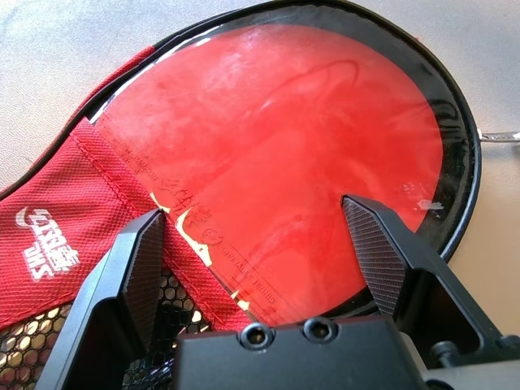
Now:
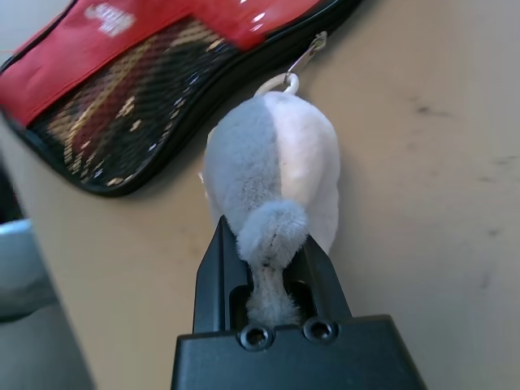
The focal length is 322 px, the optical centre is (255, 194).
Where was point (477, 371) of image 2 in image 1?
out of view
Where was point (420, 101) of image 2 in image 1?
out of view
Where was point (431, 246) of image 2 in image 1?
out of view
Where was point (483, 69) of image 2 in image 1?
out of view
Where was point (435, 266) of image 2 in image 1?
out of view
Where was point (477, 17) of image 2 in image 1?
out of view
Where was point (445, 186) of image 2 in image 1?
out of view
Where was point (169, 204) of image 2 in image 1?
out of view
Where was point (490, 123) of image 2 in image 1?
out of view
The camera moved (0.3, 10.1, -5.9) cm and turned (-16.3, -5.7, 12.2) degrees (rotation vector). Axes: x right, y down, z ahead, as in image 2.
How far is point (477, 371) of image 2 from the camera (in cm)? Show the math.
Same point in image 1: out of view, so can't triangulate
Estimated depth ≈ 15.7 cm
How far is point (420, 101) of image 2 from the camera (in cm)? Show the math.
Same point in image 1: out of view, so can't triangulate
Estimated depth ≈ 17.4 cm
